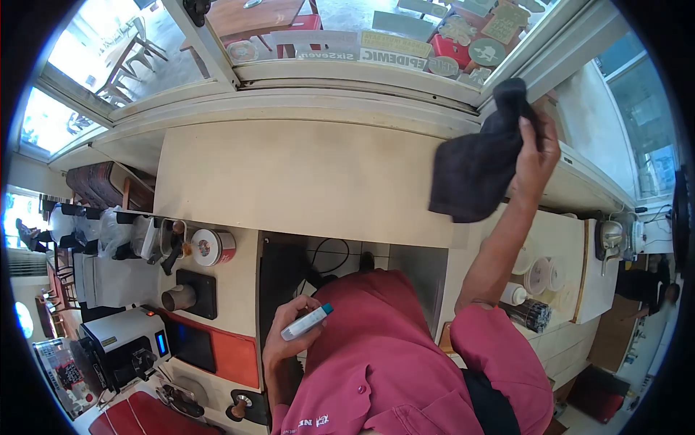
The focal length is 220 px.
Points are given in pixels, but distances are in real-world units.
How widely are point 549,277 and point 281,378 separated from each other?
0.77 meters

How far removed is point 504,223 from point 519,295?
1.016ft

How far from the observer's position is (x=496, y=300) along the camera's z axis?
1.055 ft

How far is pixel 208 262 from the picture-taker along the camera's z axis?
454 mm

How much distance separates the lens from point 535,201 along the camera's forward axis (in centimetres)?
21.8

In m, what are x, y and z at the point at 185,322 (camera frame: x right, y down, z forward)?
(-0.512, 0.315, 0.514)

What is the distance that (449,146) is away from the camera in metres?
0.37

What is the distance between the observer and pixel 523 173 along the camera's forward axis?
0.705 ft

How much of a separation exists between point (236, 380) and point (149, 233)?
0.52 m

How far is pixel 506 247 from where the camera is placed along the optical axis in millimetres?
283

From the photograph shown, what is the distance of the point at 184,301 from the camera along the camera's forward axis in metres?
0.46

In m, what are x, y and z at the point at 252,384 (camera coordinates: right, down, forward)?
(-0.305, 0.515, 0.524)

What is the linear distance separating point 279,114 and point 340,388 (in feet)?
1.71

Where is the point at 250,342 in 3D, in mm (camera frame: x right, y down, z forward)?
(-284, 351, 539)

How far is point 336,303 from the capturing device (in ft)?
1.61

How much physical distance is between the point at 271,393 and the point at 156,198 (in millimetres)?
548

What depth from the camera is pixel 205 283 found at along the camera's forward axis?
20.95 inches
